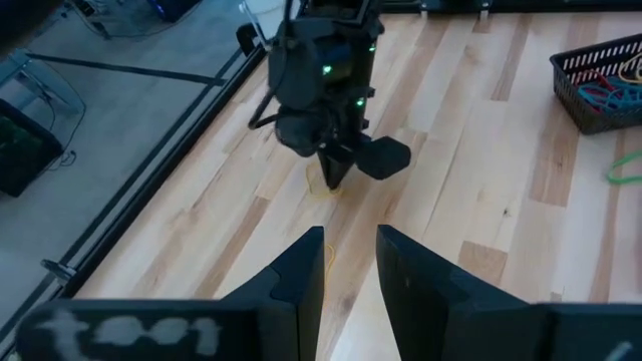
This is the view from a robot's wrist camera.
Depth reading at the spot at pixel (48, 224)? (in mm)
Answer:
1936 millimetres.
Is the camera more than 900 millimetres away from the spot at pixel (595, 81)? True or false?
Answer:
False.
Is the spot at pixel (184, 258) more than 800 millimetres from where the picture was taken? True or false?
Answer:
False.
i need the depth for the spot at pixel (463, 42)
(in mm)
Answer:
557 millimetres.
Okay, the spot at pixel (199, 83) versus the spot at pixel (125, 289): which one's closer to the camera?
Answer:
The spot at pixel (125, 289).
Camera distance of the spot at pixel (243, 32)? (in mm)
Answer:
734 millimetres.
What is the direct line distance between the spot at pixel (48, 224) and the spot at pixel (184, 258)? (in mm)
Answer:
2062 millimetres.
